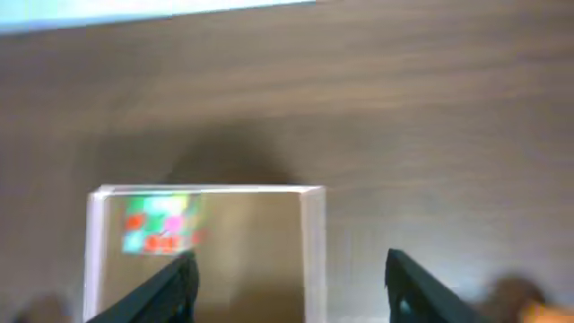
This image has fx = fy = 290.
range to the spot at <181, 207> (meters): 0.29
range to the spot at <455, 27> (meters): 0.36
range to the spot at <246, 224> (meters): 0.34
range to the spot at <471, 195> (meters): 0.34
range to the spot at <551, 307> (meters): 0.32
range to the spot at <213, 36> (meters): 0.37
